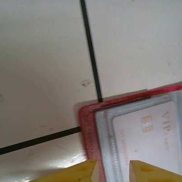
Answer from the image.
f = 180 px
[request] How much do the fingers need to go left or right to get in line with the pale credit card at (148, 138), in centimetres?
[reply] Right 2.6 cm.
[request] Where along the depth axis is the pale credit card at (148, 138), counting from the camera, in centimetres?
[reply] 13.4 cm.
